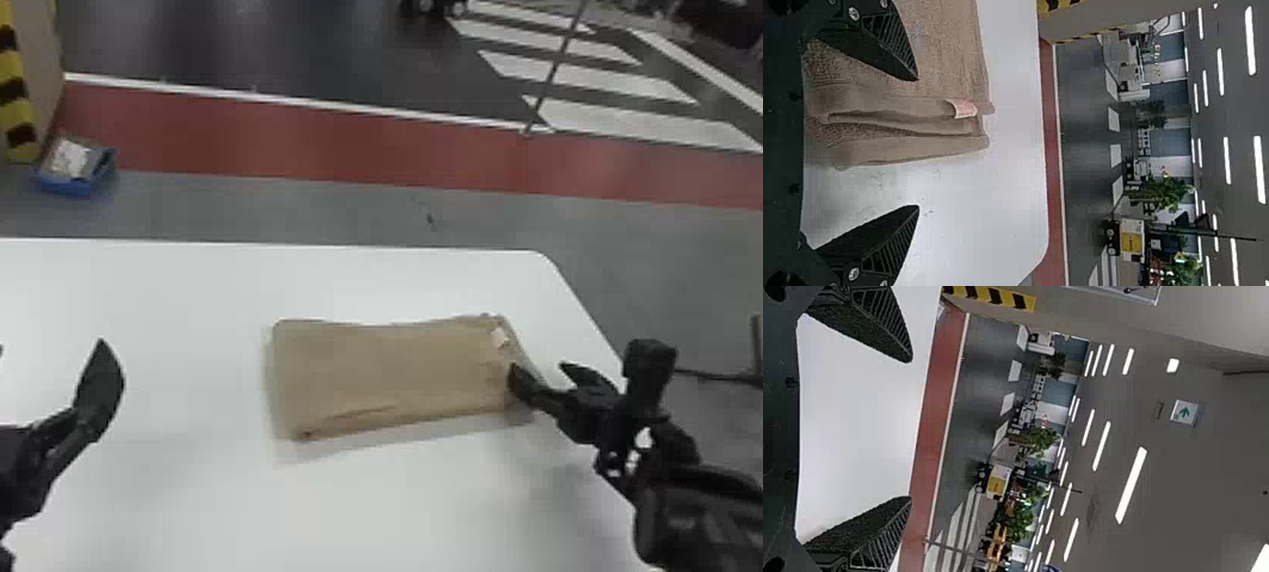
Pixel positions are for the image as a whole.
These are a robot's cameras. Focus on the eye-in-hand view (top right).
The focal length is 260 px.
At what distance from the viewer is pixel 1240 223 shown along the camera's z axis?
19.578 feet

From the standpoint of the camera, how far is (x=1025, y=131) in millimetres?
412

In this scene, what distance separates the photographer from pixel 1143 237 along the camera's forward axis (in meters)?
4.658

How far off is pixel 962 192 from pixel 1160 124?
15.104m

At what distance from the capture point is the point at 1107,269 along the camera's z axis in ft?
16.201

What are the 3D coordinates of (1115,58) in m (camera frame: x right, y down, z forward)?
(2.350, -2.069, 6.334)

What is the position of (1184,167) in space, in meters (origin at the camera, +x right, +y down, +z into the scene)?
(8.253, 1.278, 12.867)

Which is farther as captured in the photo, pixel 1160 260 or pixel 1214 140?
pixel 1160 260

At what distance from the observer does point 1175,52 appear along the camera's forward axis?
12.009 metres

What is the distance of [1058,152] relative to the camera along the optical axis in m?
3.058

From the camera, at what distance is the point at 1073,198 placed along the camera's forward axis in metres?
3.489

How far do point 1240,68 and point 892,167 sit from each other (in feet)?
24.331

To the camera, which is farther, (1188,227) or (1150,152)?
(1150,152)

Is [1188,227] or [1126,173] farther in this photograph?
[1126,173]

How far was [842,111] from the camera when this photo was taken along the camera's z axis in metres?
0.163

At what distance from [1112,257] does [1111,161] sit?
2.082 meters

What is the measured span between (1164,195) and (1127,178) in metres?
1.230
